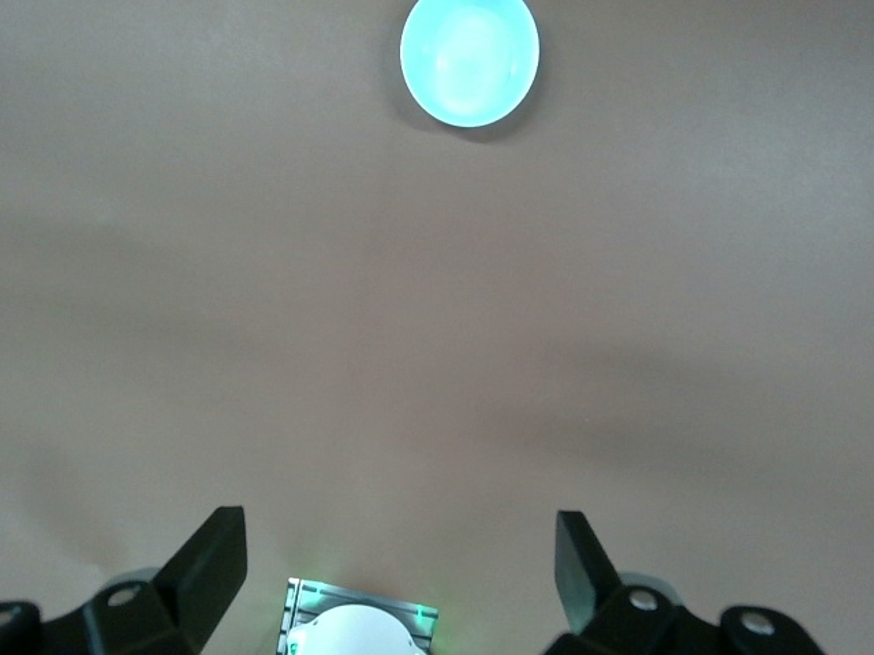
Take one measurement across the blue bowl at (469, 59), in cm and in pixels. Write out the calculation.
True size ~ 12.3 cm
Opposite edges: (400, 64), (538, 64)
Size in pixels = 538 - 400 = 138 px
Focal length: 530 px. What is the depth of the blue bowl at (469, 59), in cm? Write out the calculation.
Distance = focal length * true size / size in pixels = 530 * 12.3 / 138 = 47.2 cm
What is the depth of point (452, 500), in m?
0.629
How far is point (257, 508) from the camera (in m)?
0.643
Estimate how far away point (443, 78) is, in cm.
49.5
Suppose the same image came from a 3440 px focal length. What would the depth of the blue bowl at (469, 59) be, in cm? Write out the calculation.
Distance = focal length * true size / size in pixels = 3440 * 12.3 / 138 = 306.6 cm
